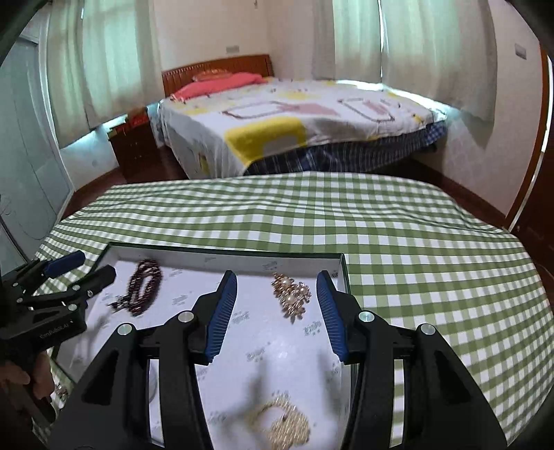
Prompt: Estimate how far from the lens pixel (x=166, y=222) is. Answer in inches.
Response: about 12.9 in

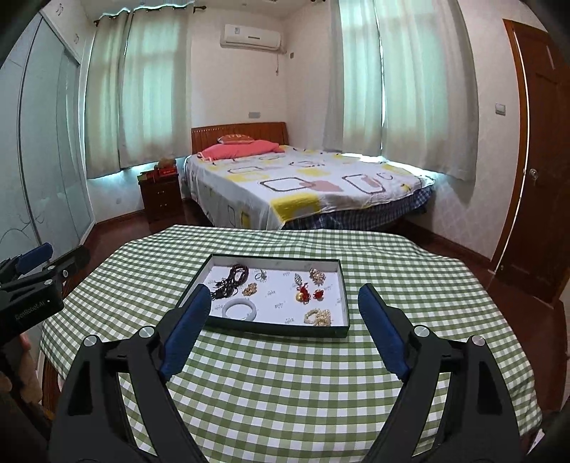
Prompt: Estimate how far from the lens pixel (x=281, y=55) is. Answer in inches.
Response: about 97.4 in

